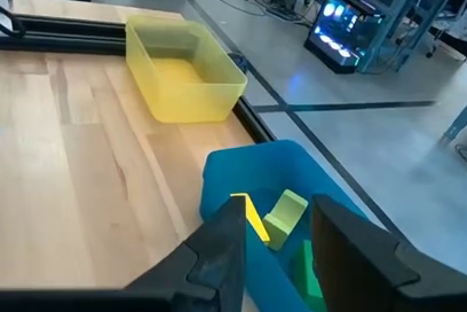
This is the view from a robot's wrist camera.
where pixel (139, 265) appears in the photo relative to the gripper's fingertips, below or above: below
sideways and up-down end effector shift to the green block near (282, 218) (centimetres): right by 3.4 / down by 14.0
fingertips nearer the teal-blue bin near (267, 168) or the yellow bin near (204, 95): teal-blue bin
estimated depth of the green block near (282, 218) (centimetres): 38.0
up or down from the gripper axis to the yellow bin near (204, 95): down
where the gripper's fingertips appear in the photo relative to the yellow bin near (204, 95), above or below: below
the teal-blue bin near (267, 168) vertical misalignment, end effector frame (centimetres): down by 10.9
